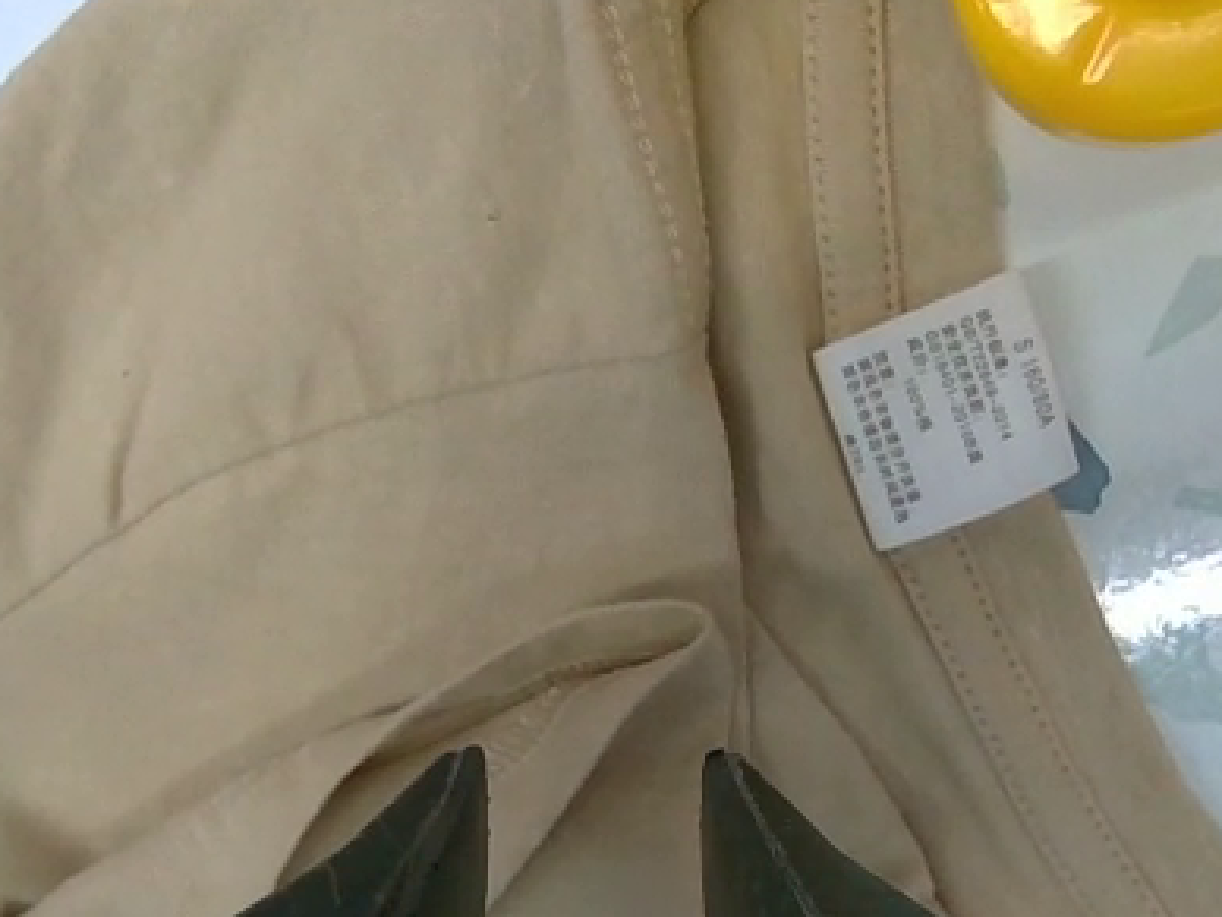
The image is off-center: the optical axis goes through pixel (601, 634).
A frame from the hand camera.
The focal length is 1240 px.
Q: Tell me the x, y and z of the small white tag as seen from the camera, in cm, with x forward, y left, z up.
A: (17.2, -4.7, 3.3)
